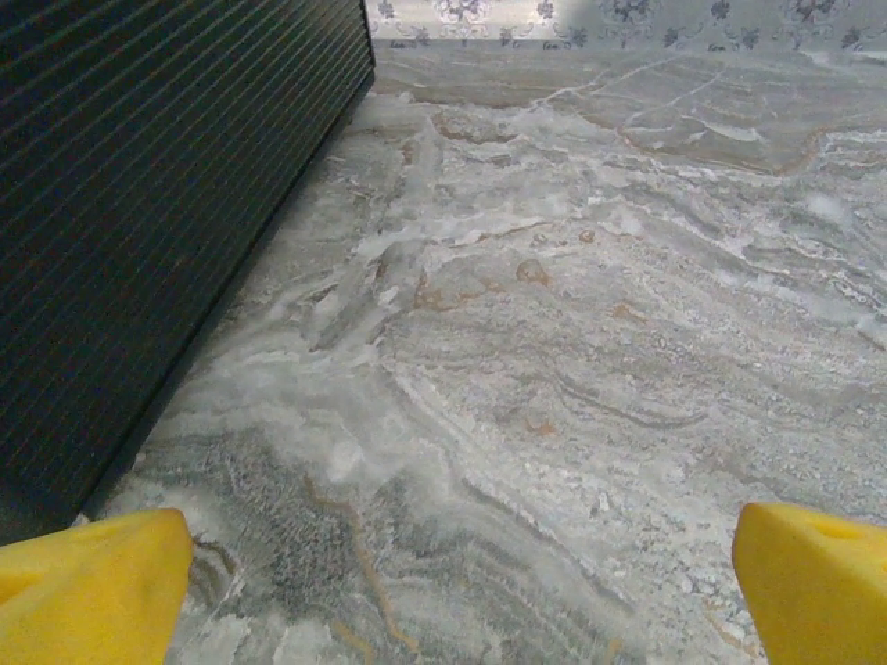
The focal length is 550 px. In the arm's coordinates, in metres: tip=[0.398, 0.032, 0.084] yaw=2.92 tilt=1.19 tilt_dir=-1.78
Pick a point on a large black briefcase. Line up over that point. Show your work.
Large black briefcase: at (139, 208)
Spot straight below the gripper: (468, 640)
Gap right in the image ≈ -0.097 m
Gap up in the image ≈ 0.101 m
Image right, in the arm's axes = (cos(yaw), sin(yaw)) = (cos(2.92), sin(2.92)) = (-0.976, 0.220)
Image up, in the arm's axes = (-sin(yaw), cos(yaw)) = (-0.220, -0.976)
Move = gap right × image right + gap up × image up = -0.097 × (-0.976, 0.220) + 0.101 × (-0.220, -0.976) = (0.072, -0.120) m
New position = tip + move = (0.398, 0.032) + (0.072, -0.120) = (0.470, -0.088) m
Length of the move = √(0.072² + (-0.120)²) = 0.140 m
Lined up before the move (within 0.02 m)? 0.140 ≥ 0.02, so no
